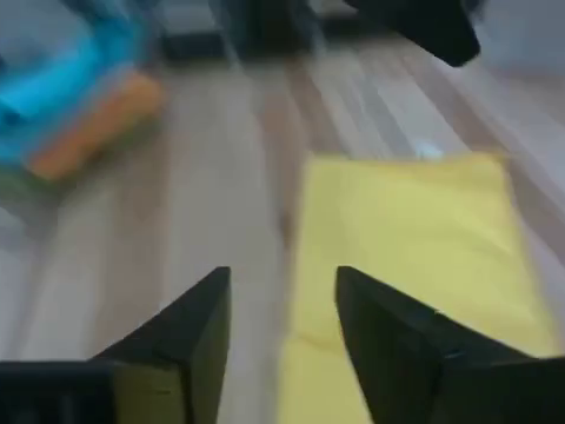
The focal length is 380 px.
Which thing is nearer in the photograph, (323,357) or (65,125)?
(323,357)

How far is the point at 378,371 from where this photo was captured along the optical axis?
82 millimetres

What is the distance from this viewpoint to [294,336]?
23.3cm

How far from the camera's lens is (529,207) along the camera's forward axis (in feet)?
0.97

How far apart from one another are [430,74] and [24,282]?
0.44 meters

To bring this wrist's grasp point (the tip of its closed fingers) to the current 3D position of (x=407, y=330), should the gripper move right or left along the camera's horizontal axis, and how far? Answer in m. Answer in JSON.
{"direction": "right", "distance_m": 0.022}

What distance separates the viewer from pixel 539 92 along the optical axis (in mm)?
397

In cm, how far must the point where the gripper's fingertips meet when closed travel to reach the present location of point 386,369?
3.9

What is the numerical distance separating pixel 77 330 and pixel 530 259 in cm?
30.2

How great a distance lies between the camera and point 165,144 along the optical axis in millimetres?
369

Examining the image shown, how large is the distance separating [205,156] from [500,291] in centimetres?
25.4

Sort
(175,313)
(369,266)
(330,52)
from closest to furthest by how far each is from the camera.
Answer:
(175,313) < (369,266) < (330,52)

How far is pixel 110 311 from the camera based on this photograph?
0.808ft

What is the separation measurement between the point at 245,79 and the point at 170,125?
0.12 m

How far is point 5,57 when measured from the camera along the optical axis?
458mm

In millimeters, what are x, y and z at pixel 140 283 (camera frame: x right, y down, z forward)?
(-100, 50, 261)

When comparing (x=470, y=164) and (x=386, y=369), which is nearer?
(x=386, y=369)

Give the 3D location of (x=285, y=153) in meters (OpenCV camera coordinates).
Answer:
(0.002, -0.053, 0.350)

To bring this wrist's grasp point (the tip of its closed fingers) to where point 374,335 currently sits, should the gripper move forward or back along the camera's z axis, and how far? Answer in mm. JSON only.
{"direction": "back", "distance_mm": 27}

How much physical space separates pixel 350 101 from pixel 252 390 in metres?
0.30

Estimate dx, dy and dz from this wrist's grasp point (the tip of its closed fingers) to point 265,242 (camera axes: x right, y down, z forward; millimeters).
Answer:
(-14, 3, 173)

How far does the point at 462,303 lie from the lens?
24.6cm

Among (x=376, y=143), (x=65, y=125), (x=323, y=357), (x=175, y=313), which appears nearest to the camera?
(x=175, y=313)

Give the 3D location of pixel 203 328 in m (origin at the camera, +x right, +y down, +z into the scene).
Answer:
(-0.014, 0.021, 0.067)

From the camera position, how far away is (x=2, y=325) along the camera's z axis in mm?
240

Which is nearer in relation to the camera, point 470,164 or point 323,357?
point 323,357

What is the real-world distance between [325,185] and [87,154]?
22.9cm
